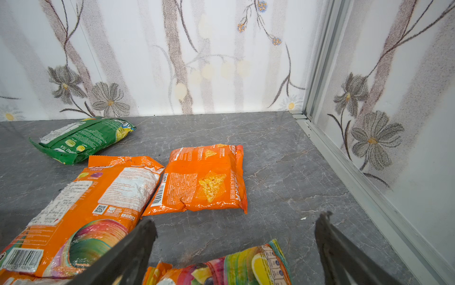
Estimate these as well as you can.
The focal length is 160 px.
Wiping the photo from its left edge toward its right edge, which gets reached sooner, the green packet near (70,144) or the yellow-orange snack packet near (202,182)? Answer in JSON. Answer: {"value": "the green packet"}
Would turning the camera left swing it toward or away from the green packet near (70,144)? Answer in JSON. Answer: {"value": "toward"}
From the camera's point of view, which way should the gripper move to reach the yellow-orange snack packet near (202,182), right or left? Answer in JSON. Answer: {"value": "left"}
